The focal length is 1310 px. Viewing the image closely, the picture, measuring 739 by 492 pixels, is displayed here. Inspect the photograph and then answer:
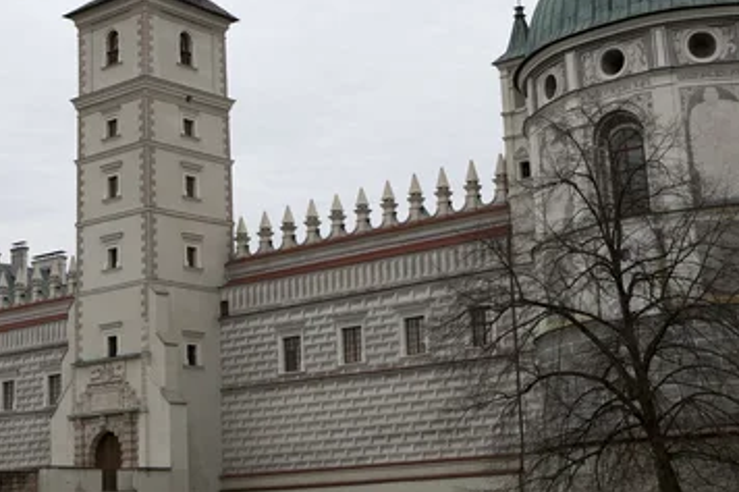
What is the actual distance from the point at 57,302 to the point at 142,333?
864 cm

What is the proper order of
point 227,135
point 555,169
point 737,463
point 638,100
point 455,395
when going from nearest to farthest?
1. point 737,463
2. point 555,169
3. point 638,100
4. point 455,395
5. point 227,135

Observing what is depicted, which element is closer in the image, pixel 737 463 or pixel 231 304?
pixel 737 463

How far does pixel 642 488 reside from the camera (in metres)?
28.4

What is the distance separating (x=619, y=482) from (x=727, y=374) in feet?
9.31

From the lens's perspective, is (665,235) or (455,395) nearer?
(665,235)

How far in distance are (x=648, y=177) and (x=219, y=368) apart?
20332mm

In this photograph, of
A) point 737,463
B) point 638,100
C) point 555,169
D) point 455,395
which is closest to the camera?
point 737,463

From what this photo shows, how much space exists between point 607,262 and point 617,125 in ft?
27.7

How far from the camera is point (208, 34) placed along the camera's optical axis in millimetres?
46454

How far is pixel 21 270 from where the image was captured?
59.8 metres

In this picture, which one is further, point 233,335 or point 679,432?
point 233,335

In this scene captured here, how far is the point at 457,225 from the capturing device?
3868 cm

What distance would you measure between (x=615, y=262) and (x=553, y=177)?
5.85 meters

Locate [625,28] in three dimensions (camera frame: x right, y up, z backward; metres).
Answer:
(5.98, 5.10, -30.89)

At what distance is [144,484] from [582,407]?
16241mm

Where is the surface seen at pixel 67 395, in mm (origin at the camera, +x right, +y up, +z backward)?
(-10141, -5030, -43770)

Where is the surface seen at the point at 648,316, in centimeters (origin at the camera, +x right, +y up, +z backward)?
(576, -145, -2770)

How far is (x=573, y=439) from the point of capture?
23.5 metres

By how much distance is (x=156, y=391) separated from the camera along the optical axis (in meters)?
41.3

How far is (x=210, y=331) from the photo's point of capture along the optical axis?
43.6 meters

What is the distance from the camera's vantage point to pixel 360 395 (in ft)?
131

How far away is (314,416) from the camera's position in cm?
4083
